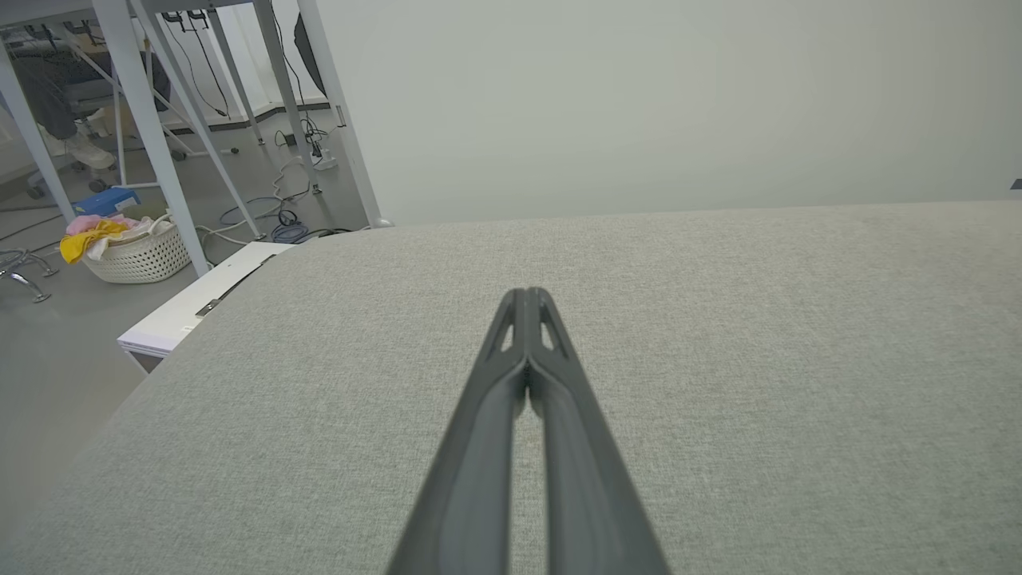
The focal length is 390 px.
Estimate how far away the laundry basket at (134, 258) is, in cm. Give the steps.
Physical size: about 12.3 cm
Edges: (129, 242), (143, 283)
Size in pixels = sqrt((143 - 129)^2 + (283 - 242)^2) = 43 px
Depth = focal length * physical size / size in pixels = 390 * 12.3 / 43 = 111.6 cm
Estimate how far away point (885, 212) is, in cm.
42.0
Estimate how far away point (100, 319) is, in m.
1.025
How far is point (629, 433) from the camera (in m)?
0.227
